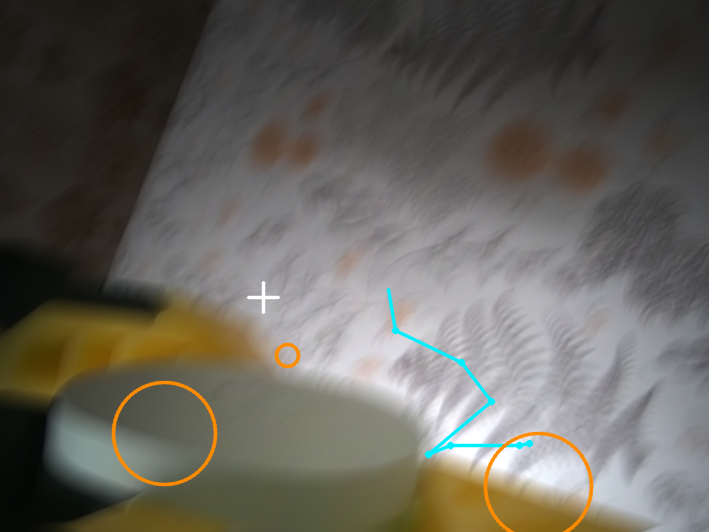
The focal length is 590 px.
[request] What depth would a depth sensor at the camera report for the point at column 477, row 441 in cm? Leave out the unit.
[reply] 36.1
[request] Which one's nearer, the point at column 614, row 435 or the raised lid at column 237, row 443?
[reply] raised lid at column 237, row 443
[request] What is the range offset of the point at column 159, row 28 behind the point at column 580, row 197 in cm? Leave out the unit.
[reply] 26.7
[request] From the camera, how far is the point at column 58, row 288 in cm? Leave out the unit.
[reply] 12.1
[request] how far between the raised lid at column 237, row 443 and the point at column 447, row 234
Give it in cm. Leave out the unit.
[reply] 33.0
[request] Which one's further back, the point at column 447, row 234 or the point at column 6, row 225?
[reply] point at column 6, row 225
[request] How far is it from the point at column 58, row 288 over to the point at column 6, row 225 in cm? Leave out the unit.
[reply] 53.9
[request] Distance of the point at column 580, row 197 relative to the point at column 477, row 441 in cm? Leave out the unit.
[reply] 15.7
